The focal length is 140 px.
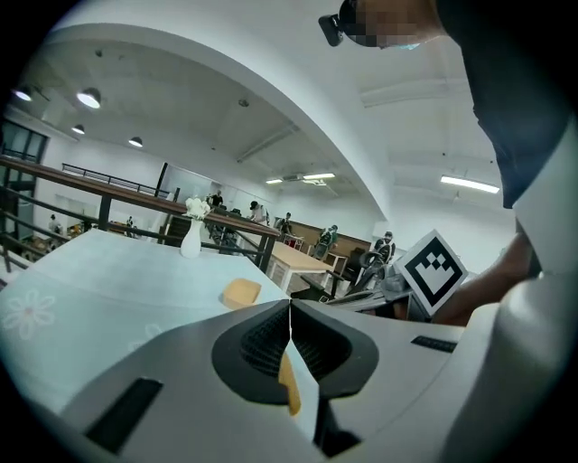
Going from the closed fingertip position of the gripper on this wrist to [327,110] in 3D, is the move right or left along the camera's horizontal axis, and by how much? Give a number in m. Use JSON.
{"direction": "right", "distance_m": 0.419}

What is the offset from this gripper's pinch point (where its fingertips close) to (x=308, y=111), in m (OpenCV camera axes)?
(0.179, -1.213, 0.939)

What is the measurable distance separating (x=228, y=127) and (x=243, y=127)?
568 millimetres

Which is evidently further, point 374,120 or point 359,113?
point 374,120

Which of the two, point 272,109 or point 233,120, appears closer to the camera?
point 272,109

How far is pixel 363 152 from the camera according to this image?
1793mm

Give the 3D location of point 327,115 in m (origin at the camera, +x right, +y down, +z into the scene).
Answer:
(0.424, -1.292, 1.200)

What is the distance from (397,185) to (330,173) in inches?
80.31

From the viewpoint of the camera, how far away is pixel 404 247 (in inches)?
114.41

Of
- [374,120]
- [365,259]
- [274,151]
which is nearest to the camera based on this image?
[365,259]

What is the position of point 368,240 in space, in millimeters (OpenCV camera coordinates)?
(2372, 245, 3708)

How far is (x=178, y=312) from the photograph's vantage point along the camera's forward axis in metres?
0.28

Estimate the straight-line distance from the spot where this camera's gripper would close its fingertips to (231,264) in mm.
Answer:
737

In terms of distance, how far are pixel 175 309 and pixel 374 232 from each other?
4232 mm

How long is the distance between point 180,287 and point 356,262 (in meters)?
4.02

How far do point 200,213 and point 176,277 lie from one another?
0.32 meters

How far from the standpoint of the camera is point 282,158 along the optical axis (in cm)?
453.1

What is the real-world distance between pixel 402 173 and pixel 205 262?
441.7 centimetres

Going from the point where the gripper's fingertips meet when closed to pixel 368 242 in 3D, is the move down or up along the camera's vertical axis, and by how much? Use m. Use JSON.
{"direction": "down", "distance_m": 0.244}

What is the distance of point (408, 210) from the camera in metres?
2.96

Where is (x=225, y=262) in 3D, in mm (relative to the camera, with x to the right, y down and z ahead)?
(-364, 172, 733)

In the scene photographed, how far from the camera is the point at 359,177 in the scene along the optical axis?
6.126 ft

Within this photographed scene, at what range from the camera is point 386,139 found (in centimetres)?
216.1

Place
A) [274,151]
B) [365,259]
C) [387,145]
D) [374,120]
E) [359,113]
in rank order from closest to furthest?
[365,259], [359,113], [374,120], [387,145], [274,151]

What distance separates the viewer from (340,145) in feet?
4.68

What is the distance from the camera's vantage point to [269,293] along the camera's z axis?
57.8 cm

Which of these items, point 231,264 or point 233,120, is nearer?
point 231,264
